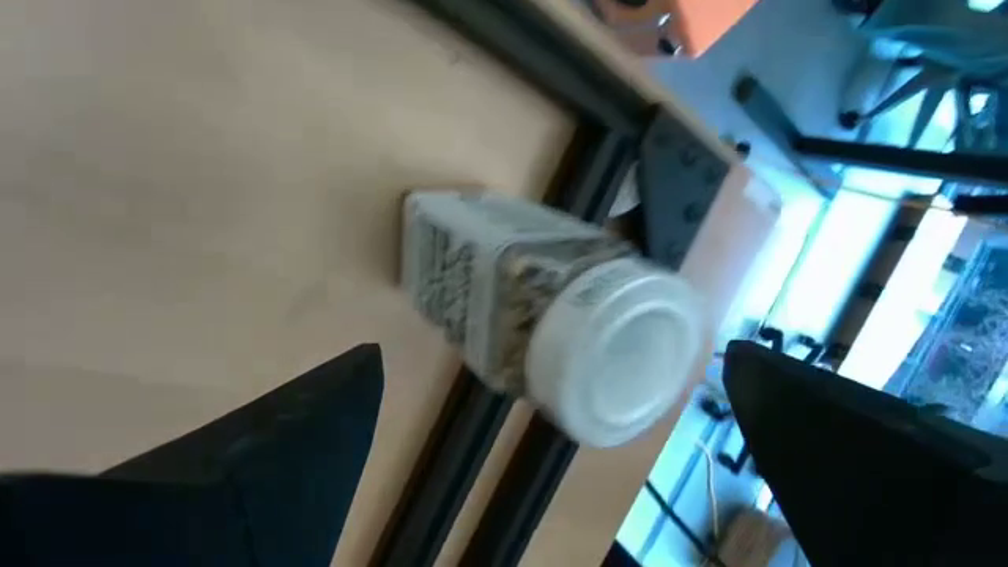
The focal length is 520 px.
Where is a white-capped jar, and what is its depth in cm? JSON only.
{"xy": [572, 322], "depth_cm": 11.7}
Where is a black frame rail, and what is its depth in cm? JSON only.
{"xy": [627, 134], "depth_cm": 21.6}
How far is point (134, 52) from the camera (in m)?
0.14
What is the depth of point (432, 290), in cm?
17.1
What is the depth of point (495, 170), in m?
0.21
